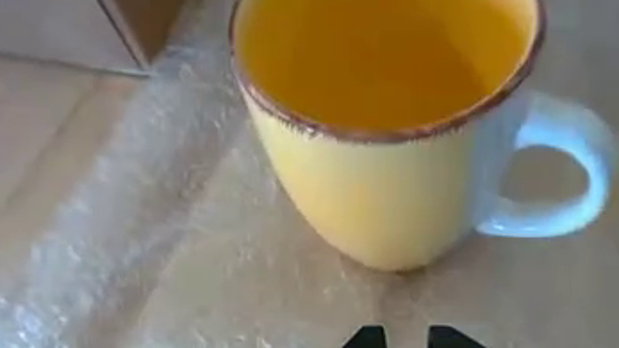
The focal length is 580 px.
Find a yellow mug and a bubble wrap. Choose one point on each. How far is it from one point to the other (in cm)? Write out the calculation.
Yellow mug: pixel (387, 20), depth ≈ 20.7 cm
Bubble wrap: pixel (181, 306), depth ≈ 23.7 cm
Gap in the image plane ≈ 13.4 cm
Depth gap = 23.7 - 20.7 = 3.0 cm
Distance = √(gap in the image plane² + depth gap²) = √(13.4² + 3.0²) = 13.7 cm
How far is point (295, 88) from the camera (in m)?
0.20
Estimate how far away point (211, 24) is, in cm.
31.3
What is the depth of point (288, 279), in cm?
23.8
